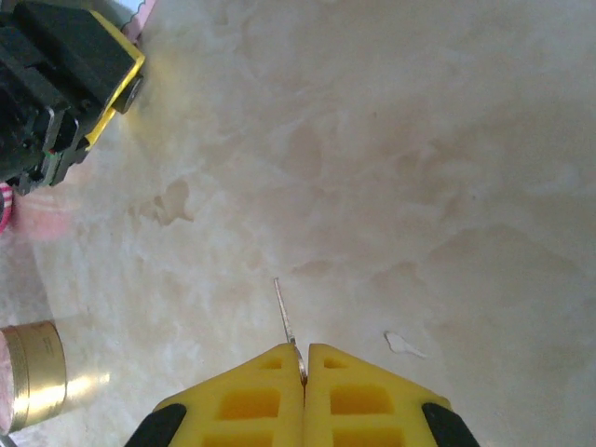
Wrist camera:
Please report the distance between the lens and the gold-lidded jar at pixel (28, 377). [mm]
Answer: 323 millimetres.
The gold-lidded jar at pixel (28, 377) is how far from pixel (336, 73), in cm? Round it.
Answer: 37 centimetres.
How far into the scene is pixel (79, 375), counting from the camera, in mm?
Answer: 325 millimetres.
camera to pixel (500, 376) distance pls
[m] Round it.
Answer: 0.11 metres.
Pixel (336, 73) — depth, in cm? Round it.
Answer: 15 centimetres.
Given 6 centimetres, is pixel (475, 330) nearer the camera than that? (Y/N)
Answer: N.
